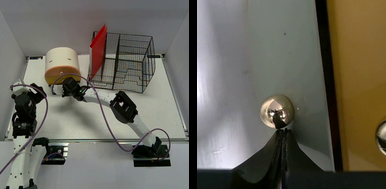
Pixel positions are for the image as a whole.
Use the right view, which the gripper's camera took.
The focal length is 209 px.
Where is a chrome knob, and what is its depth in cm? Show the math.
Position in the image: (277, 111)
Endpoints: (260, 112), (294, 112)
Size in pixels = 294 - 260 = 34 px
Real size: about 2.4 cm
Distance = focal length * real size / size in pixels = 209 * 2.4 / 34 = 14.8 cm
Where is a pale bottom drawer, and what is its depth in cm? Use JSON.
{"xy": [281, 49], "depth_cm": 14.2}
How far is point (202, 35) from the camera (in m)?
0.16
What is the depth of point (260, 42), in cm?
16.3
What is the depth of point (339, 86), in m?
0.11
